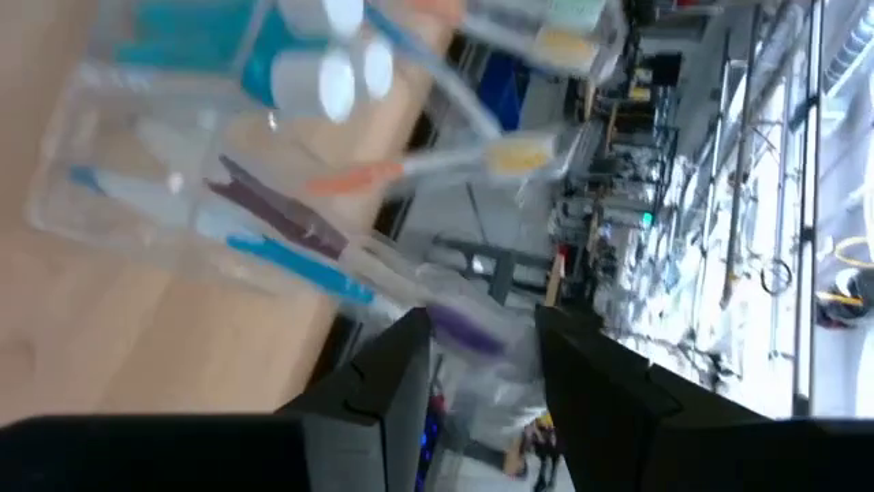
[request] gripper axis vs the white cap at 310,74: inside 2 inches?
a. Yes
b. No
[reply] b
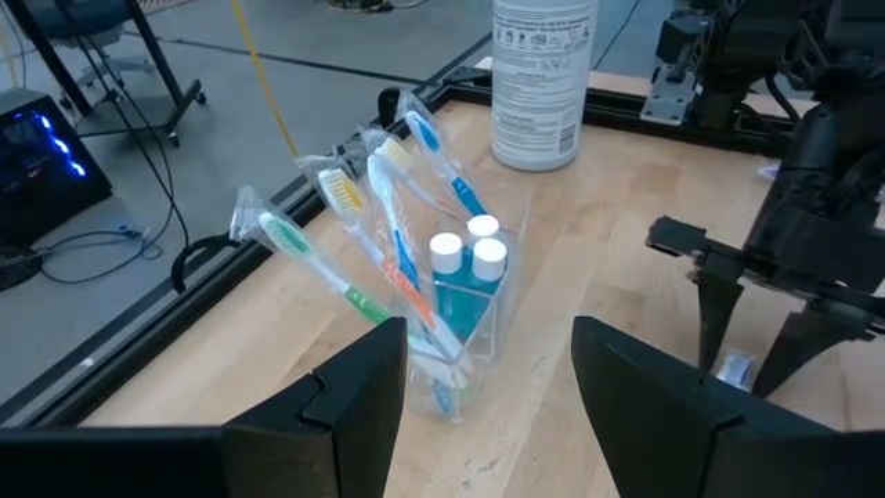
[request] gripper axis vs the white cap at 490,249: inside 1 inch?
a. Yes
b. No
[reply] b
